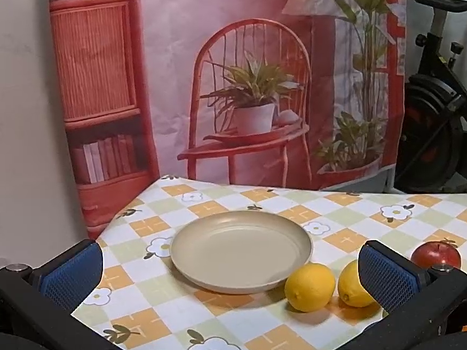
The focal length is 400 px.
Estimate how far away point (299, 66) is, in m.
1.202
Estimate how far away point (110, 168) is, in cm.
97.3
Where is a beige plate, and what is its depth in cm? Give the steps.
Position in the image: (238, 252)
Edge pixels: (169, 252), (310, 252)
Size in pixels = 310 - 169 = 141 px
Physical size ≈ 19.4 cm
Distance = focal length · physical size / size in pixels = 400 · 19.4 / 141 = 55.0 cm
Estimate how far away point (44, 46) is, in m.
1.064
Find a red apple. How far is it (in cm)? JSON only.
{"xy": [428, 255], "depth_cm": 43.7}
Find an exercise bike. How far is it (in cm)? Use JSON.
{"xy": [445, 137], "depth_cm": 144.3}
